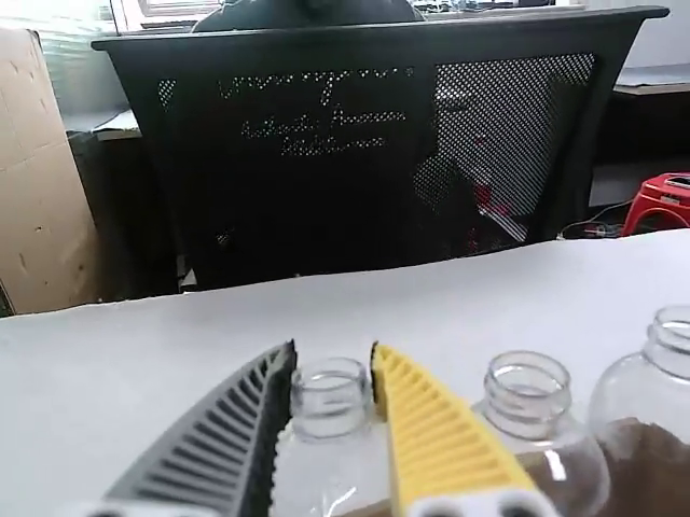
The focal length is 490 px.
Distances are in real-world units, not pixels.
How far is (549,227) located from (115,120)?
1.258 metres

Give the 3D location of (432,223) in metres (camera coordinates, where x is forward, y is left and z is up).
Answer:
(0.564, -0.101, 0.041)

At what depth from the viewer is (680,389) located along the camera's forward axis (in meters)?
0.150

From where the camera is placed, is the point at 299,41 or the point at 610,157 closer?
the point at 299,41

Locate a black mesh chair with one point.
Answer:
[367,141]

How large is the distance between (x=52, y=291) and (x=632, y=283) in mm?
1089

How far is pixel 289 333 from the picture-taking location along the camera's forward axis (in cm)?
33.6

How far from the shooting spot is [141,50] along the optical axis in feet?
1.320

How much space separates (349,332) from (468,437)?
242mm

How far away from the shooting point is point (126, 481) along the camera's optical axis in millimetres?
79

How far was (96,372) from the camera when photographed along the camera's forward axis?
1.023 ft

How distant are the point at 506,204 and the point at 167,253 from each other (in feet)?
4.464

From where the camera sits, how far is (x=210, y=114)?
0.456m

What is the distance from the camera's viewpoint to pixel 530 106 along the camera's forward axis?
0.481m

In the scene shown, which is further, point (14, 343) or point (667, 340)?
point (14, 343)

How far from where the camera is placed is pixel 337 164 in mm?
504

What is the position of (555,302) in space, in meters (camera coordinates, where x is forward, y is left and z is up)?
(0.348, -0.150, -0.031)

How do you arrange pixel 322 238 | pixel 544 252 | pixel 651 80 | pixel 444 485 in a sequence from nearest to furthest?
pixel 444 485
pixel 544 252
pixel 322 238
pixel 651 80
